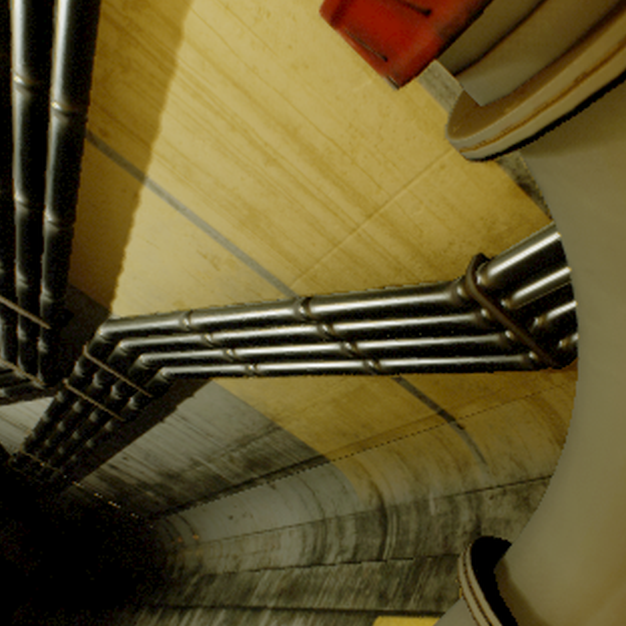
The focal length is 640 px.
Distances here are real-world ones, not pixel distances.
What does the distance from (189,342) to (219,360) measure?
0.48 ft

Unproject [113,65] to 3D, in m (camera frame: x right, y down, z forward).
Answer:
(-0.54, -0.68, 2.06)

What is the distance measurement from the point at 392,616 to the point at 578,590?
1.90m

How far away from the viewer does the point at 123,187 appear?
8.11 feet

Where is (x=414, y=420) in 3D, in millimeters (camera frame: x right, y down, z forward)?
(458, 486, 2793)

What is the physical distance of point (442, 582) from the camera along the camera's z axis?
264 centimetres

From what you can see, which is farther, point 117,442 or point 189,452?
point 117,442

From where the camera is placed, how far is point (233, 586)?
4.66 metres

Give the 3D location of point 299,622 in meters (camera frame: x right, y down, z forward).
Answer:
(-0.07, 1.76, 3.47)

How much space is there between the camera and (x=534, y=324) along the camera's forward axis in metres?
1.86

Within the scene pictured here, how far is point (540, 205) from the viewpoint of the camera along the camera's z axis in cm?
169

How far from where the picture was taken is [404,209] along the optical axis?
193 cm

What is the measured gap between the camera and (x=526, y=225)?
1.76 meters

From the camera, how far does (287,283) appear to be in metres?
2.46

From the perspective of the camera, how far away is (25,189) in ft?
8.11

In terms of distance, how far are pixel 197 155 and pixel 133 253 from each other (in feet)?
2.47

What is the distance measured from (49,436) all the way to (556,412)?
4079mm

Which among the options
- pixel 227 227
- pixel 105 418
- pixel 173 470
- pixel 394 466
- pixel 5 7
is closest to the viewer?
pixel 5 7

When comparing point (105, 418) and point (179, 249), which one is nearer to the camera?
point (179, 249)

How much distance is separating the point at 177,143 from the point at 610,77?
1625 millimetres

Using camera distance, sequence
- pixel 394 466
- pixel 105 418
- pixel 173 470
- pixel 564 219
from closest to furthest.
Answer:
pixel 564 219 < pixel 394 466 < pixel 105 418 < pixel 173 470

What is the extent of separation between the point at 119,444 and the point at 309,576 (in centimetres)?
188

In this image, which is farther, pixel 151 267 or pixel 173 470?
pixel 173 470
